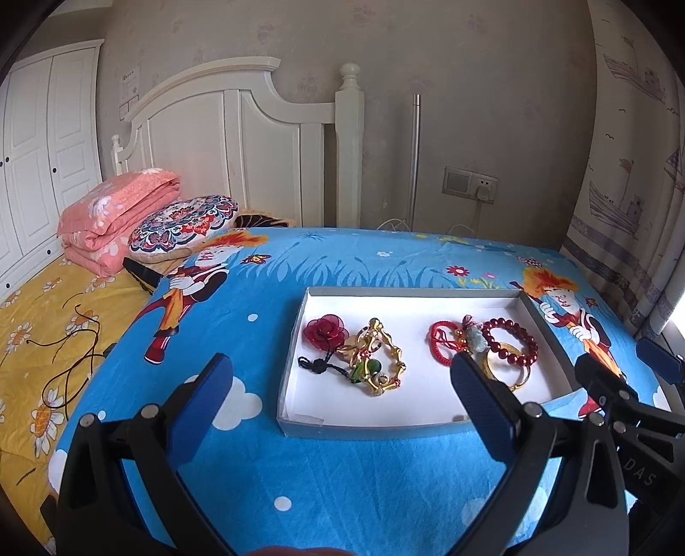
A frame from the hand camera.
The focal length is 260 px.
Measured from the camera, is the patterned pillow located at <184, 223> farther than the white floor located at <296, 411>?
yes
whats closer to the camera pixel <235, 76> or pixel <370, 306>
pixel <370, 306>
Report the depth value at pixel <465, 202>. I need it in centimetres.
74.8 cm
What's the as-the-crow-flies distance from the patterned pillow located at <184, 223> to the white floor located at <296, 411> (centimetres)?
62.2 cm
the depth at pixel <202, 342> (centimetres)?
27.0 cm
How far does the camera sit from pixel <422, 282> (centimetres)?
37.5 cm
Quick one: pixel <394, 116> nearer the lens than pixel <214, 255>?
no
